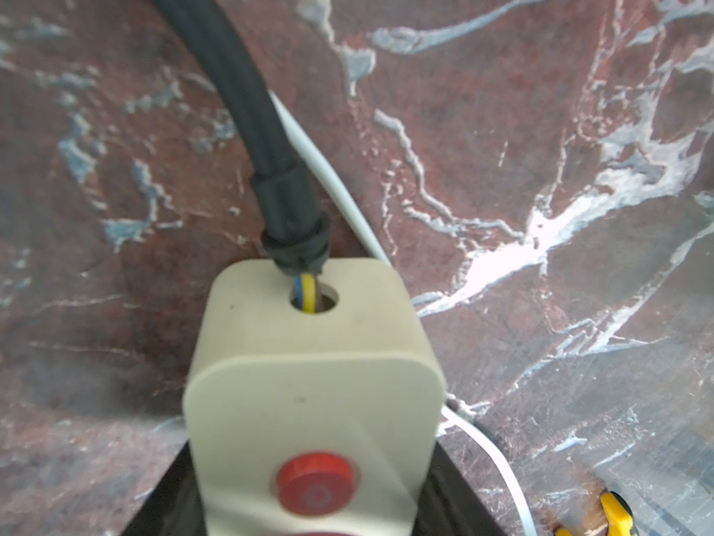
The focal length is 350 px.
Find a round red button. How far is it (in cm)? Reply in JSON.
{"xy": [315, 482], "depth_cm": 6.6}
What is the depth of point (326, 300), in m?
0.074
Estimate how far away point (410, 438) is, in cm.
6.6
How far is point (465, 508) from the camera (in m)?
0.063
